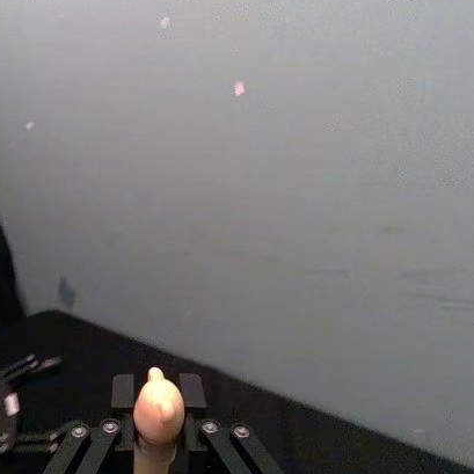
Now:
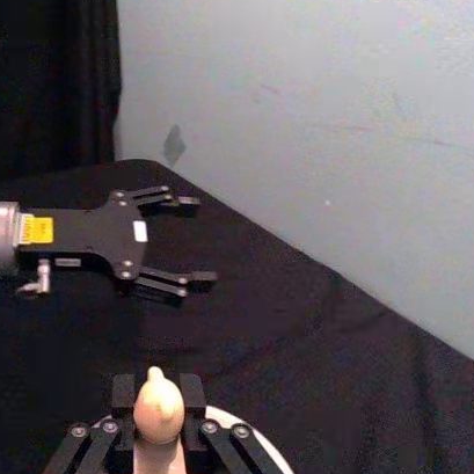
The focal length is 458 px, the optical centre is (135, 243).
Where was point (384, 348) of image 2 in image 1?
[259, 429]
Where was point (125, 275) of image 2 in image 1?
[3, 449]
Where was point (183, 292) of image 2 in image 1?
[56, 447]
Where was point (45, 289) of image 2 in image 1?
out of view
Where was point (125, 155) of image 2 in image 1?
[33, 309]
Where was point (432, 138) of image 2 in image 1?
[231, 251]
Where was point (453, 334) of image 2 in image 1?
[311, 396]
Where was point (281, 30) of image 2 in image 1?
[108, 192]
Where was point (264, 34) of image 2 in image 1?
[99, 196]
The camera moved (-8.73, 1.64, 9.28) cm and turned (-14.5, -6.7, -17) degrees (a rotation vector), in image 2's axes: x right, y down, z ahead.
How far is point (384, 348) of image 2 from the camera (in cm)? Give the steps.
In image 1: (259, 429)
Lens distortion: small
With the camera's turn undone = (259, 429) rotated by (14.5, 6.7, 17) degrees = (265, 343)
Parallax in x = 265 − 384 = -119 px
Pixels from centre = 265 − 135 = 130 px
Depth = (focal length × move right − pixels from centre × move ahead) ÷ parallax = (458 × (-8.73) − 130 × 9.28) ÷ (-119) = (-3998.34 − 1206.4) ÷ (-119) = -5204.74 ÷ (-119) = 43.7 cm
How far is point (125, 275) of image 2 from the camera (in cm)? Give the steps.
In image 1: (3, 449)
Lens distortion: small
With the camera's turn undone = (3, 449) rotated by (14.5, 6.7, 17) degrees = (33, 284)
Parallax in x = 33 − 125 = -92 px
Pixels from centre = 33 − 135 = -102 px
Depth = (focal length × move right − pixels from centre × move ahead) ÷ parallax = (458 × (-8.73) − (-102) × 9.28) ÷ (-92) = (-3998.34 − (-946.56)) ÷ (-92) = -3051.78 ÷ (-92) = 33.2 cm
